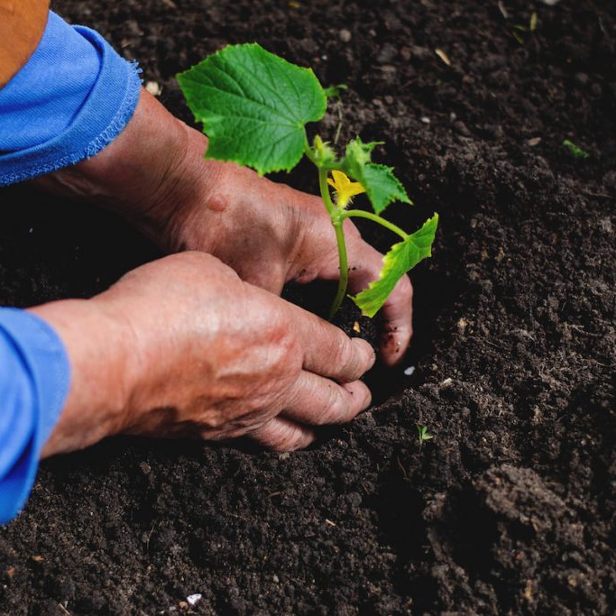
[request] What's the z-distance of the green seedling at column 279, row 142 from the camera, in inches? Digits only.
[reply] 21.0
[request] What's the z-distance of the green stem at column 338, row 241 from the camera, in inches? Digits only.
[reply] 22.8
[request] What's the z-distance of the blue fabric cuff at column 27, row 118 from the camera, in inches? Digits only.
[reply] 22.9
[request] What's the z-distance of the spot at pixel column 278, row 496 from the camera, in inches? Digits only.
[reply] 23.8
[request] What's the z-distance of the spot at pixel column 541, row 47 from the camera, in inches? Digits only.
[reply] 29.8
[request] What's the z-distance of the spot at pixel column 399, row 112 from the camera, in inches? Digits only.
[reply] 28.3
